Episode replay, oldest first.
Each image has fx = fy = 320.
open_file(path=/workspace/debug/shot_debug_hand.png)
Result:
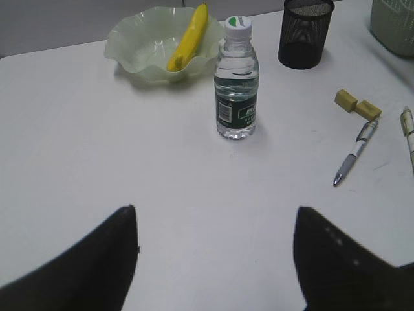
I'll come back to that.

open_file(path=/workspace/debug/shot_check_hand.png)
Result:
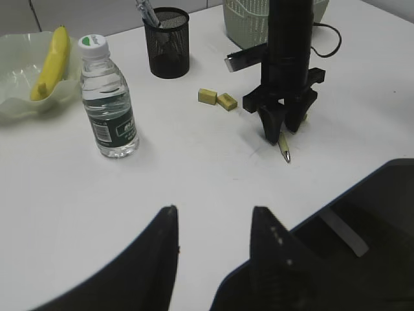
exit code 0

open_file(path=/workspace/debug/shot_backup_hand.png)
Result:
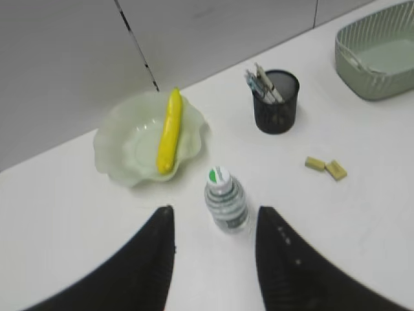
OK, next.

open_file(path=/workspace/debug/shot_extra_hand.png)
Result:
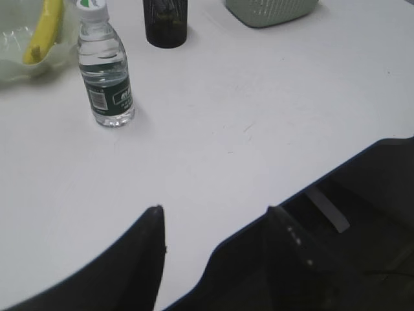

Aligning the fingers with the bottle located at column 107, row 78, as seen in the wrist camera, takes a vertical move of 1.0 cm up.
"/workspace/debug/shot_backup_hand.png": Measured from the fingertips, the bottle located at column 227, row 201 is 30.9 cm away.
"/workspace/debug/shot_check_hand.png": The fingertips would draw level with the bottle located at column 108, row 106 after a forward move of 28.3 cm.
